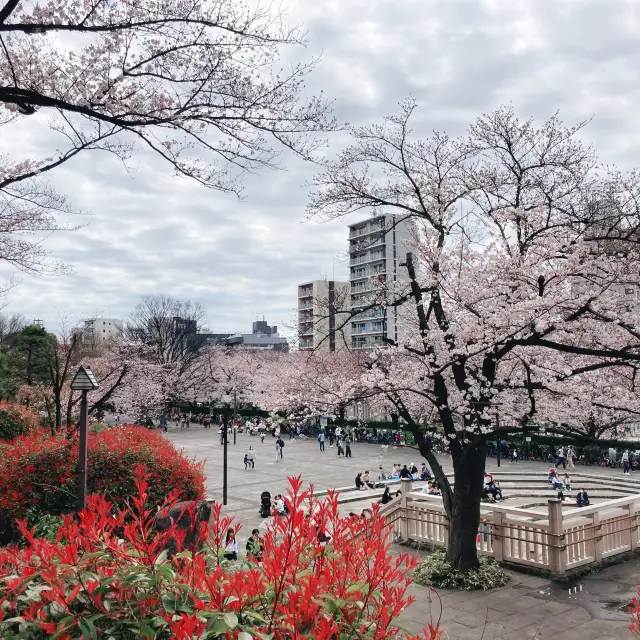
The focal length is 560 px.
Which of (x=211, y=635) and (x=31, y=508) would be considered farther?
(x=31, y=508)

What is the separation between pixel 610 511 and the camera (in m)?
14.7

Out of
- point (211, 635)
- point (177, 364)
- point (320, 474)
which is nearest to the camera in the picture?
point (211, 635)

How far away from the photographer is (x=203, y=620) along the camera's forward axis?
8.84ft

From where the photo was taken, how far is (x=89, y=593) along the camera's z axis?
9.61 feet

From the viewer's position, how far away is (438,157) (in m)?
13.1

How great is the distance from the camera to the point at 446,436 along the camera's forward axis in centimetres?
1271

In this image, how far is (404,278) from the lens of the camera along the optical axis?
15.5 m

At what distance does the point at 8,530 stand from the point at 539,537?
38.2ft

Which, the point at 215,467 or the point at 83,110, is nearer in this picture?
the point at 83,110

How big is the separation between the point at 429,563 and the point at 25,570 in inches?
453

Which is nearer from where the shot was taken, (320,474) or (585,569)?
(585,569)

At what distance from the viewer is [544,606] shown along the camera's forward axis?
11.3 m

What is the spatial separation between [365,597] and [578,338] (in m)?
10.7

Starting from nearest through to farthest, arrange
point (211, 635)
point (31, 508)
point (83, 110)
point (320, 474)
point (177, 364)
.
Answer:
1. point (211, 635)
2. point (83, 110)
3. point (31, 508)
4. point (320, 474)
5. point (177, 364)

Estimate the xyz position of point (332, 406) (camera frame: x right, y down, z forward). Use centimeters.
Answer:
(29, 201, 1302)

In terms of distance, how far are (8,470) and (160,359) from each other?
44960 millimetres

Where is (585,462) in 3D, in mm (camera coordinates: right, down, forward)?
(16782, 9007, 35500)

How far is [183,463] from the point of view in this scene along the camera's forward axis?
11023 millimetres

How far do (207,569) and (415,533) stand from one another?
13140 mm

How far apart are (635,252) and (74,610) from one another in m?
11.9

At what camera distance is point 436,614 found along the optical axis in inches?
432

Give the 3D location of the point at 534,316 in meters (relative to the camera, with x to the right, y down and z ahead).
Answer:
(3.85, -0.06, 10.09)
